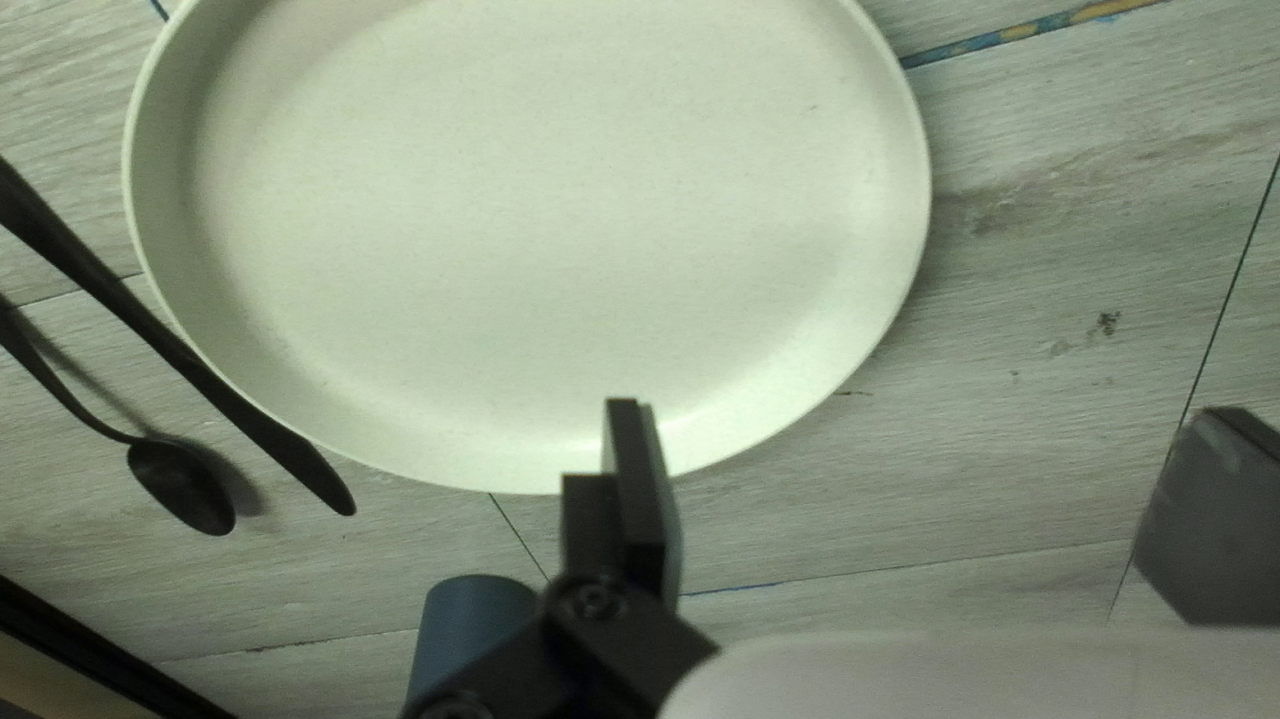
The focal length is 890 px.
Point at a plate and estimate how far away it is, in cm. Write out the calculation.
Position in the image: (533, 212)
Endpoints: (135, 246), (924, 246)
Size in the image = 924 - 135 = 789 px
Physical size ~ 25.0 cm
Depth = focal length * physical size / size in the image = 890 * 25.0 / 789 = 28.2 cm
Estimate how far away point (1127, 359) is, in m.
0.353
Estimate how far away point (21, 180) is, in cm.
29.5
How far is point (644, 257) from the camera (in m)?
0.312
